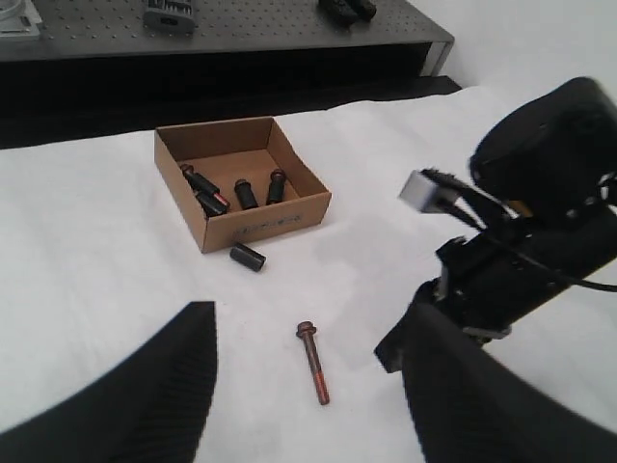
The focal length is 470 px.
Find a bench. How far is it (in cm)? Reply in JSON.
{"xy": [86, 252], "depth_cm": 45.3}
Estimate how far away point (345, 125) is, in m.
0.715
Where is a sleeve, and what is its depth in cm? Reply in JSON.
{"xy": [247, 258], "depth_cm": 48.1}
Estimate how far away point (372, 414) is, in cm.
41.7
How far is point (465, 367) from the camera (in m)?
0.085
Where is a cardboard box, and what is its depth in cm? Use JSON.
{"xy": [261, 227], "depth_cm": 50.2}
